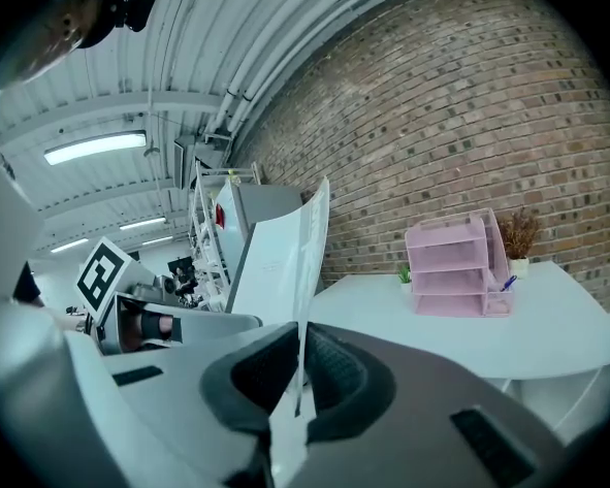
Operator: what is distance of the spot at pixel (355,144) to the camera
[mm]
Robot: about 831 mm
Operator: farther from camera: the spot at pixel (349,252) than the spot at pixel (187,174)? (Y/N)
Robot: N
Operator: Need the closer of the spot at pixel (274,196) and the spot at pixel (196,199) to the camera.
Robot: the spot at pixel (274,196)
Operator: Which one's further back, the spot at pixel (231,107) or the spot at pixel (226,246)?
Robot: the spot at pixel (231,107)
Operator: Give the 3D distance separating the spot at pixel (187,174) and the spot at pixel (196,199). [mm]
Robot: about 1070 mm
Operator: How far would I have to move to get from the spot at pixel (274,196) to the spot at pixel (226,246) in a straight line? [mm]
Robot: about 480 mm
